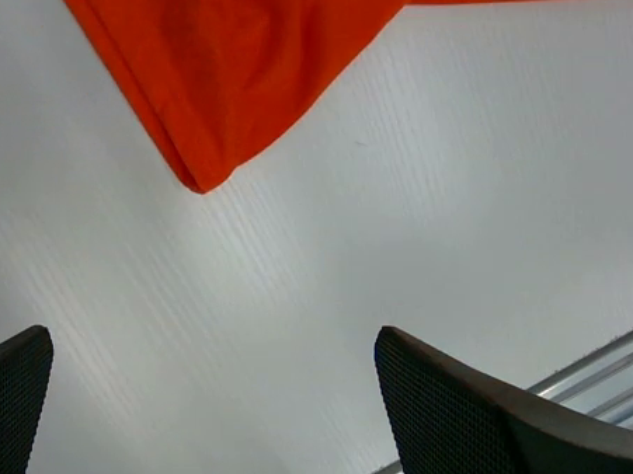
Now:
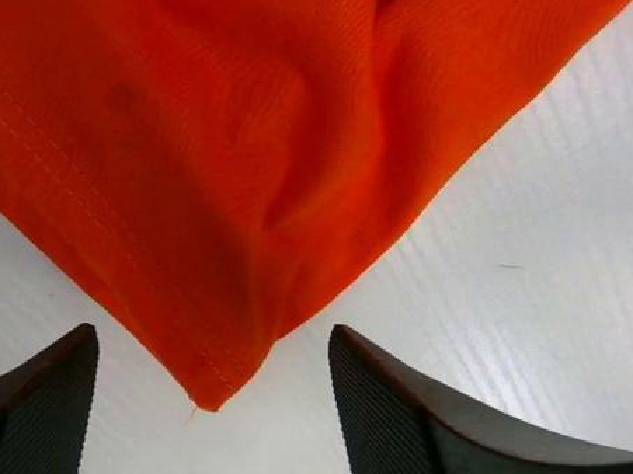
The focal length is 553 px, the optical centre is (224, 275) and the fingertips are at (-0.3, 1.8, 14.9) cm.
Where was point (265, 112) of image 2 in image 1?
[250, 30]
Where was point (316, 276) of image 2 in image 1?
[262, 128]
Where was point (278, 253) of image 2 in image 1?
[246, 107]
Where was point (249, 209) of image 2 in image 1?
[236, 78]
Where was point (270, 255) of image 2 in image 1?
[242, 108]
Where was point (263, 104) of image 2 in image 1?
[250, 25]
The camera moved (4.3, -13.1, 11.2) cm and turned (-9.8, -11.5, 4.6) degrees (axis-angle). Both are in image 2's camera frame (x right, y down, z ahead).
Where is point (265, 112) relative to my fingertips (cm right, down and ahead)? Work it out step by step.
Match in image 1: (250, 30)
Lens distortion: small
With the camera's turn undone = (250, 30) rotated by (9.8, 11.5, -4.6) degrees = (346, -109)
Parallax in y = -109 - 112 = -221 px
Pixels from centre = -109 - 275 = -384 px
Depth = (focal length * move down - pixels from centre * move ahead) / parallax = (553 * (-13.1) - (-384) * 11.2) / (-221) = (-7244.3 - (-4300.8)) / (-221) = -2943.5 / (-221) = 13.3 cm
Right of the camera = (x - centre x) * depth / focal length = (265 - 224) * 13.3 / 553 = 1.0 cm
Down from the camera = (y - centre y) * depth / focal length = (112 - 275) * 13.3 / 553 = -3.9 cm
From the fingertips = (right, down, depth) - fingertips = (1.0, -3.9, 13.3) - (-0.3, 1.8, 14.9) = (1.3, -5.7, -1.6) cm
Between the fingers? no
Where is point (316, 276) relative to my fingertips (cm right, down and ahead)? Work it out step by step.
Match in image 1: (262, 128)
Lens distortion: small
With the camera's turn undone = (262, 128) rotated by (9.8, 11.5, -4.6) degrees = (366, 6)
Parallax in y = 6 - 276 = -270 px
Pixels from centre = 6 - 275 = -269 px
Depth = (focal length * move down - pixels from centre * move ahead) / parallax = (553 * (-13.1) - (-269) * 11.2) / (-270) = (-7244.3 - (-3012.8)) / (-270) = -4231.5 / (-270) = 15.7 cm
Right of the camera = (x - centre x) * depth / focal length = (316 - 224) * 15.7 / 553 = 2.6 cm
Down from the camera = (y - centre y) * depth / focal length = (276 - 275) * 15.7 / 553 = 0.0 cm
From the fingertips = (right, down, depth) - fingertips = (2.6, 0.0, 15.7) - (-0.3, 1.8, 14.9) = (2.9, -1.8, 0.8) cm
Between the fingers? no
